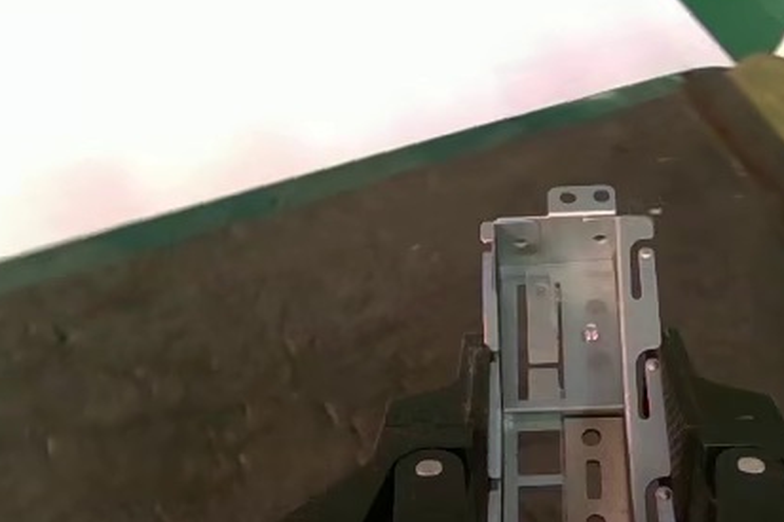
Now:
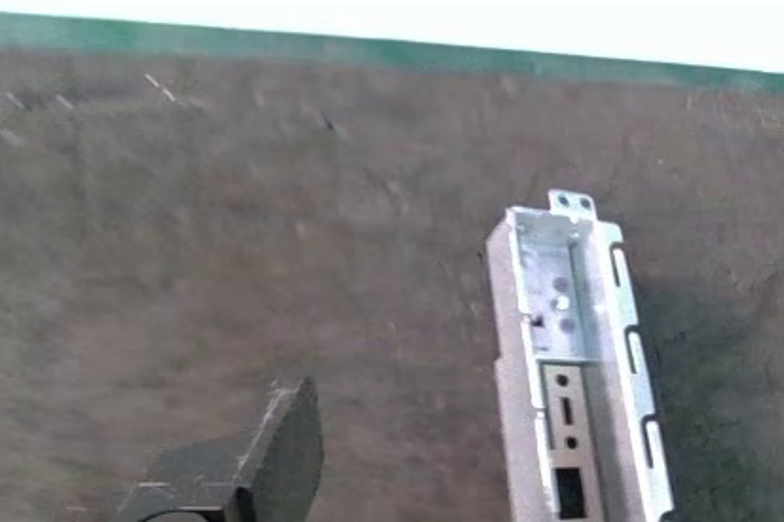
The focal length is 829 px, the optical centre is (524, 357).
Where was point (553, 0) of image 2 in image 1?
[324, 115]
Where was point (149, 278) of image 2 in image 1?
out of view
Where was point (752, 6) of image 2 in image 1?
[538, 43]
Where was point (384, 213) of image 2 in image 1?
[132, 401]
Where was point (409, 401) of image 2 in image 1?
out of view
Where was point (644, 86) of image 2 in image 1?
[384, 180]
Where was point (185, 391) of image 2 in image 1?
out of view
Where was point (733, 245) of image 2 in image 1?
hidden
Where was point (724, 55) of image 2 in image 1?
[517, 101]
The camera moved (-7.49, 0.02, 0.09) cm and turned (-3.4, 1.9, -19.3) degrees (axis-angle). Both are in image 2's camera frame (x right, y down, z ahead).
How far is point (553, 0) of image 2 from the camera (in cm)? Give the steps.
Match in image 1: (324, 115)
Lens distortion: small
With the camera's turn undone = (324, 115) rotated by (3.4, -1.9, 19.3) degrees = (393, 0)
Disparity in x = 393 - 553 = -160 px
Pixels from centre = 393 - 524 = -131 px
Depth = (focal length · move right - pixels from centre · move ahead) / disparity = (829 · (-7.49) - (-131) · 0.09) / (-160) = (-6209.21 - (-11.79)) / (-160) = -6197.42 / (-160) = 38.7 cm
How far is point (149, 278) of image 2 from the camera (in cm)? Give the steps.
Match in image 1: out of view, so can't triangulate
Estimated depth ≈ 19.4 cm
